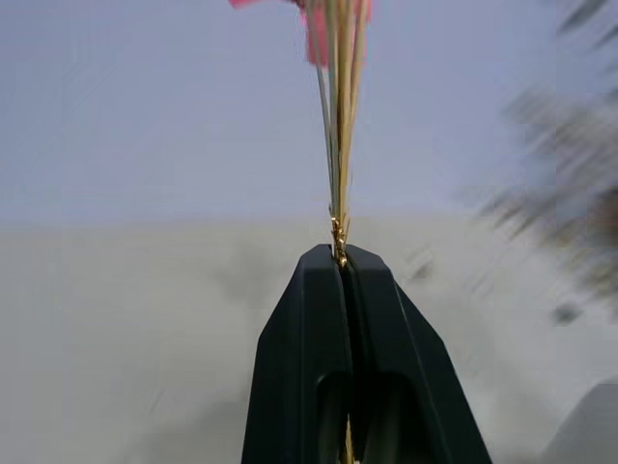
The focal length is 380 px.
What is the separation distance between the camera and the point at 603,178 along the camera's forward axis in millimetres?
869

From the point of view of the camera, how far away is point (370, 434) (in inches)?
2.49

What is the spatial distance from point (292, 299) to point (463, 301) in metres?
0.490

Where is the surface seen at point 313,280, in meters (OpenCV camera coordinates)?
(0.001, 0.009, 0.073)

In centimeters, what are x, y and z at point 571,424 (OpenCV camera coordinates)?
(18.3, 13.4, 26.2)

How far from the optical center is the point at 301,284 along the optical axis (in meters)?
0.073

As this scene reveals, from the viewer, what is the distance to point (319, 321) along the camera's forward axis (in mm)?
65

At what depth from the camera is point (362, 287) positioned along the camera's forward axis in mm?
72

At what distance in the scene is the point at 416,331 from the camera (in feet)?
0.219

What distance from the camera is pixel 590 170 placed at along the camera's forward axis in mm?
849

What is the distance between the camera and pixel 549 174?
32.33 inches

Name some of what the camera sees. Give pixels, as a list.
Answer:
- stalks (338, 127)
